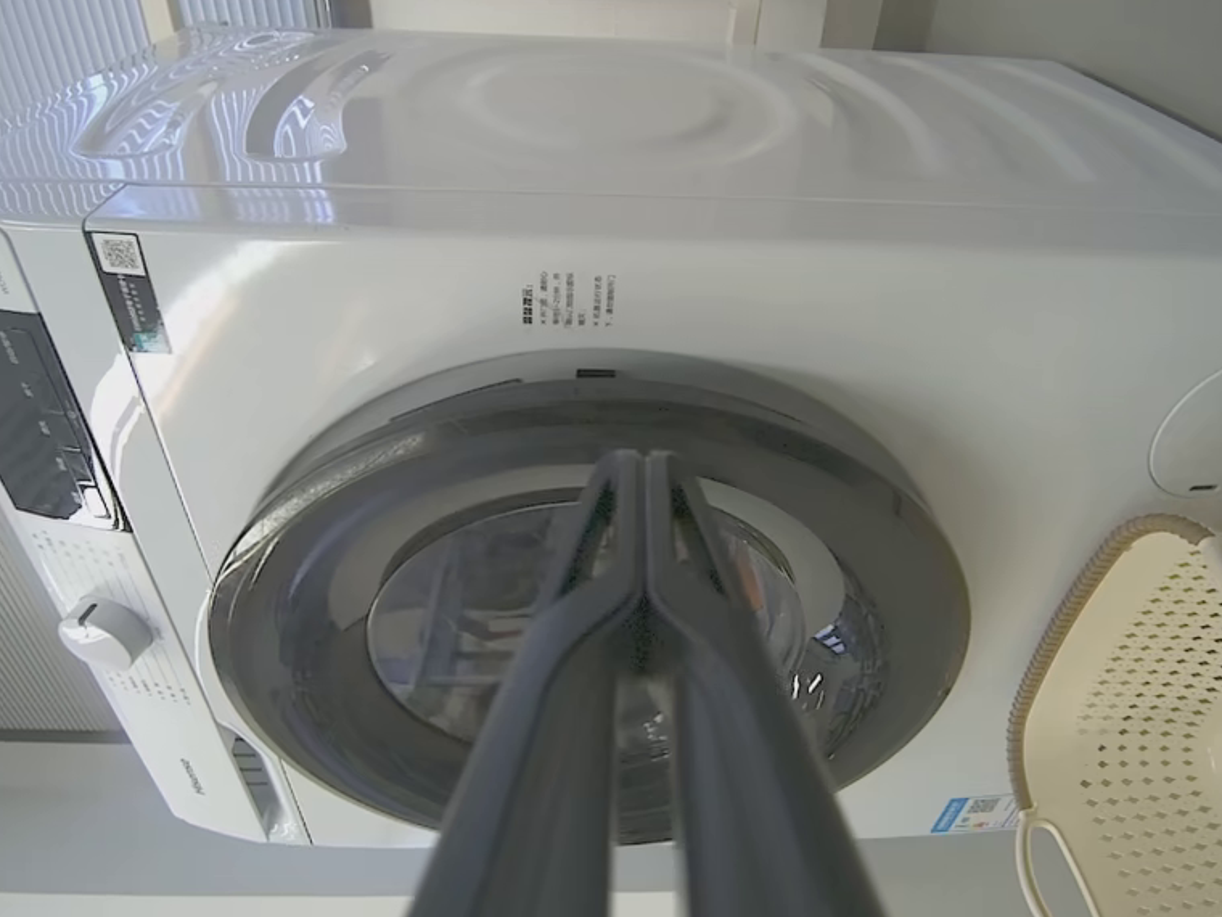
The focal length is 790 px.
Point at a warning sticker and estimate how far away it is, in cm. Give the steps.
Location: (566, 296)
Edges: (520, 300), (616, 300)
Apparent size = 616 - 520 = 96 px
Physical size ~ 4.6 cm
Depth = focal length * physical size / apparent size = 790 * 4.6 / 96 = 37.9 cm
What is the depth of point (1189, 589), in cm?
47.2
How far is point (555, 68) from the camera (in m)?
0.567
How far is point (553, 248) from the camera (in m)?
0.361
